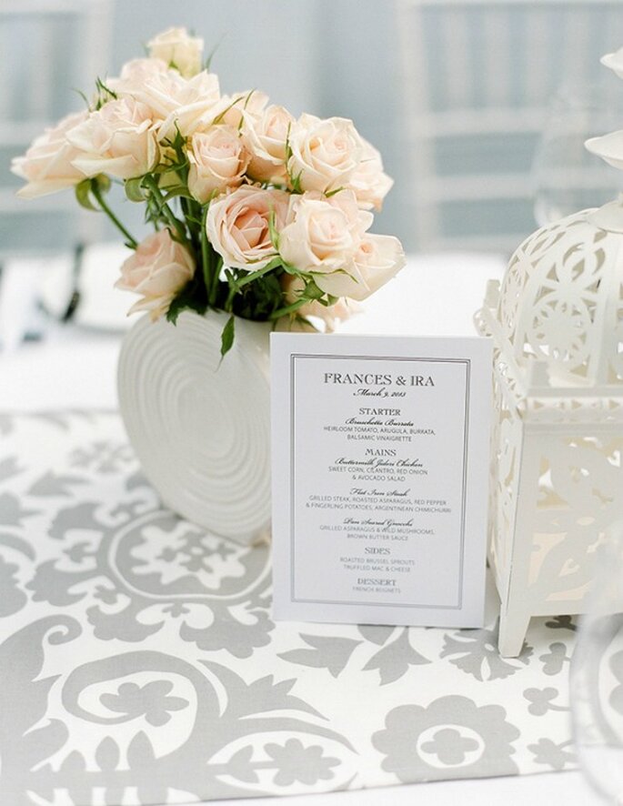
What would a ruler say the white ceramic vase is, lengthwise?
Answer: 16.5 cm
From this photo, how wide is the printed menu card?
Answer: 13.7 cm
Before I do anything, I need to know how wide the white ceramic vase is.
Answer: 10.2 cm
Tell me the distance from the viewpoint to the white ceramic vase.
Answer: 110.2 cm
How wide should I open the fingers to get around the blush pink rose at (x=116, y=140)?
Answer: 5.5 cm
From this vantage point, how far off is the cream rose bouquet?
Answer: 97.9 cm
